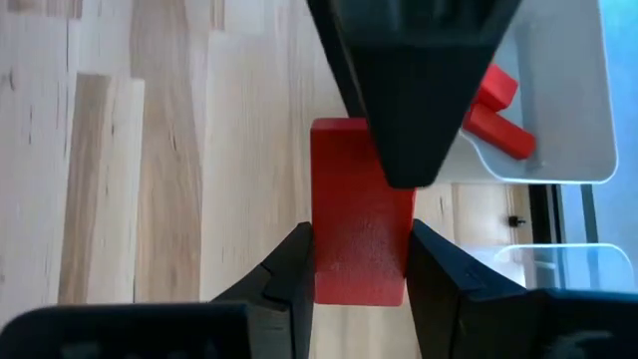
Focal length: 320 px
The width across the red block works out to 29 mm.
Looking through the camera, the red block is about 94 mm away.
